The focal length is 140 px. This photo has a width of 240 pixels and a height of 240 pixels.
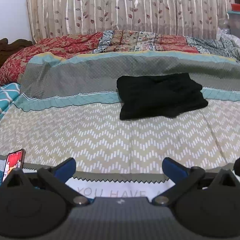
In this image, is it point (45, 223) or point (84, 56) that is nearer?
point (45, 223)

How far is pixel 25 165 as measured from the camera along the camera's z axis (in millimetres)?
287

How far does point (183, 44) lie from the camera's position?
0.851 meters

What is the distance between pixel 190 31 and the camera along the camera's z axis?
103.1 cm

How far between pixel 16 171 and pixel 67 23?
1458 mm

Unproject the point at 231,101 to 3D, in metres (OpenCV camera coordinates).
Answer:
(0.429, -0.078, 0.396)

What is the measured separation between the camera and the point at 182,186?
6.7 cm

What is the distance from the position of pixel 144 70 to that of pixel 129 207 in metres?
0.625

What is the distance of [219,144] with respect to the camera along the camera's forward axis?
10.41 inches

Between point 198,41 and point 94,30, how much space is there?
93.4cm

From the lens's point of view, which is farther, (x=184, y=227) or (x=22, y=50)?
(x=22, y=50)

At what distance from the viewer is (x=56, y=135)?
36.7cm

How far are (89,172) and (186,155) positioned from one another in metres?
0.210

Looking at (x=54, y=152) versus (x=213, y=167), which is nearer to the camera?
(x=213, y=167)

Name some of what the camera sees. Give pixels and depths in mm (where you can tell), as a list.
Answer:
- phone (13, 165)
- chevron-patterned bedspread (99, 133): 363 mm
- black pants (160, 96): 384 mm

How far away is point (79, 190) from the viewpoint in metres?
0.233

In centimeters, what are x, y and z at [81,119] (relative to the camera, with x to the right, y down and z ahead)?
(-12.0, -0.3, 41.6)

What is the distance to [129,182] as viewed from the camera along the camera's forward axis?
0.793ft
